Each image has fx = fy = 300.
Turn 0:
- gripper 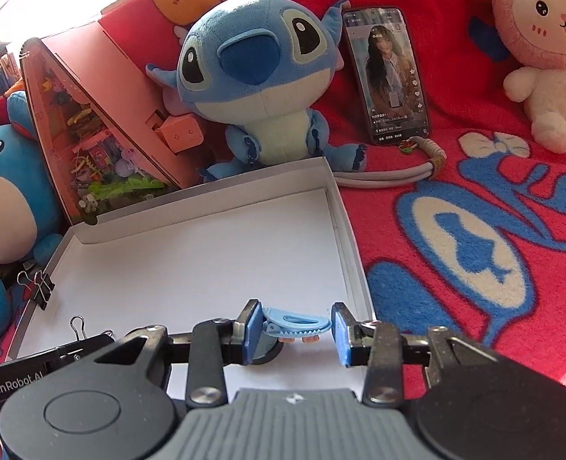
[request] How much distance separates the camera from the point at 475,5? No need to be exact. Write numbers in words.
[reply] Twenty-five centimetres.
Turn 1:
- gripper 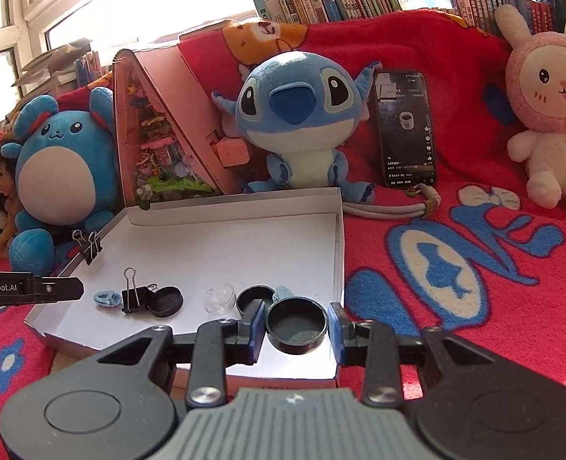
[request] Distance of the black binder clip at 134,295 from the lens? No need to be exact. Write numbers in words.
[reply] Twenty-six centimetres.
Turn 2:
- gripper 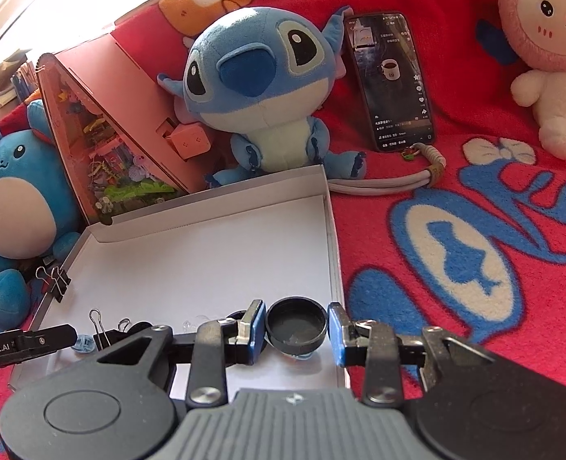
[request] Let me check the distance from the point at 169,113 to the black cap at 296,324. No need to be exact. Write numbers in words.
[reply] Thirty centimetres.
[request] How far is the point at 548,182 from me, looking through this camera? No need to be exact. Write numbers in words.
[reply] Twenty-one centimetres.
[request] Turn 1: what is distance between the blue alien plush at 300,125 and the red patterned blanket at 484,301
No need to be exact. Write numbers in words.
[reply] Twenty-five centimetres.
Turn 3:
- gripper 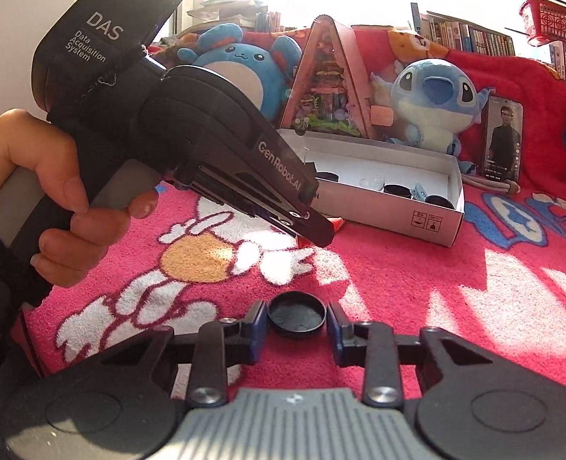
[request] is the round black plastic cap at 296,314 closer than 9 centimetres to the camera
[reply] No.
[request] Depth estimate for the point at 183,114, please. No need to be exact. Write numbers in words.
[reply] Ten centimetres.
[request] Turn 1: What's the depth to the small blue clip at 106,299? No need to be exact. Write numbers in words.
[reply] Twenty-six centimetres.
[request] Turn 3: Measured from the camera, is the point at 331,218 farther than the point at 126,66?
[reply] Yes.
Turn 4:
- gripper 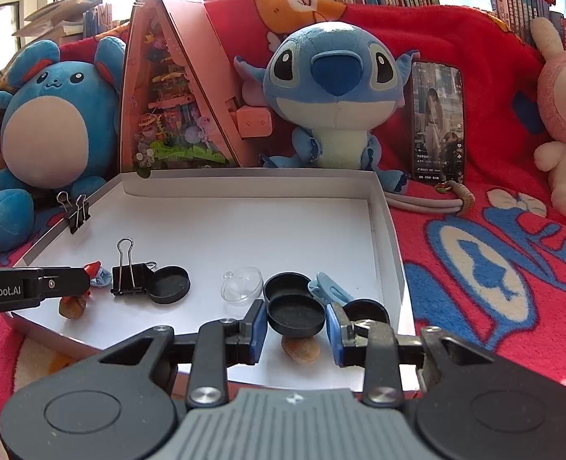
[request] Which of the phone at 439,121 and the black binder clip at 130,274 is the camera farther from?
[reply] The phone.
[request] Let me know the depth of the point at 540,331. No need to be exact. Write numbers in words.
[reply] Fifteen centimetres.
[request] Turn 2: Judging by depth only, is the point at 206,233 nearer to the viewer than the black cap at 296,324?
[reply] No.
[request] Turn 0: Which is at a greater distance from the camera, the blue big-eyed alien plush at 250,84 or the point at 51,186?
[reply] The point at 51,186.
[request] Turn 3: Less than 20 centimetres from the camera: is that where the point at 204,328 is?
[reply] Yes.
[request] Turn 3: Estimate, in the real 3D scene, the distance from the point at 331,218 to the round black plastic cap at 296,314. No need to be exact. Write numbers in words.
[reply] Fourteen centimetres.
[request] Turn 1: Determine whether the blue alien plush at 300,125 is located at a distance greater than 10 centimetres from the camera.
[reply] Yes.
